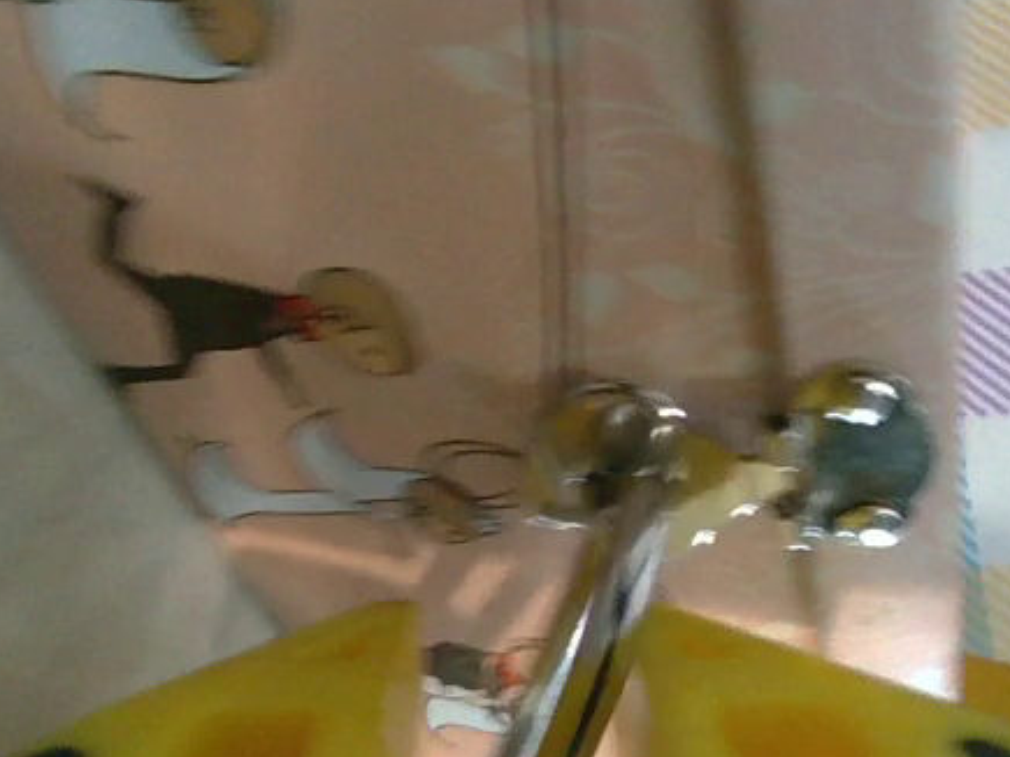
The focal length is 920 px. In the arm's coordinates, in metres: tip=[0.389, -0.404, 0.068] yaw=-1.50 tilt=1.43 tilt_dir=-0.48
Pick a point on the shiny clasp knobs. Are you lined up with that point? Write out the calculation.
Shiny clasp knobs: pixel (846, 447)
Going straight down, the gripper lands at: (169, 672)
Error right in the picture ≈ -0.014 m (measured in the arm's xy plane; from this camera angle, the point appears right of the landing spot)
Error up in the picture ≈ 0.013 m
Picture right, in the arm's axes = (cos(yaw), sin(yaw)) = (cos(-1.50), sin(-1.50)) = (0.071, -0.997)
Picture up, in the arm's axes = (-sin(yaw), cos(yaw)) = (0.997, 0.071)
Move = error right × picture right + error up × picture up = -0.014 × (0.071, -0.997) + 0.013 × (0.997, 0.071) = (0.012, 0.015) m
Goal = tip + move = (0.389, -0.404) + (0.012, 0.015) = (0.401, -0.389) m
Length of the move = √(0.012² + 0.015²) = 0.019 m
Lined up (within 0.02 m)? 0.019 < 0.02, so yes
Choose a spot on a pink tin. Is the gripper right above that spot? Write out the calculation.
Pink tin: pixel (472, 24)
Going straight down, the gripper lands at: (169, 672)
Error right in the picture ≈ -0.050 m (measured in the arm's xy plane; from this camera angle, the point appears right of the landing spot)
Error up in the picture ≈ 0.035 m
Picture right, in the arm's axes = (cos(yaw), sin(yaw)) = (cos(-1.50), sin(-1.50)) = (0.071, -0.997)
Picture up, in the arm's axes = (-sin(yaw), cos(yaw)) = (0.997, 0.071)
Move = error right × picture right + error up × picture up = -0.050 × (0.071, -0.997) + 0.035 × (0.997, 0.071) = (0.031, 0.052) m
Goal = tip + move = (0.389, -0.404) + (0.031, 0.052) = (0.420, -0.352) m
Length of the move = √(0.031² + 0.052²) = 0.061 m
Lined up (within 0.02 m)? 0.061 ≥ 0.02, so no
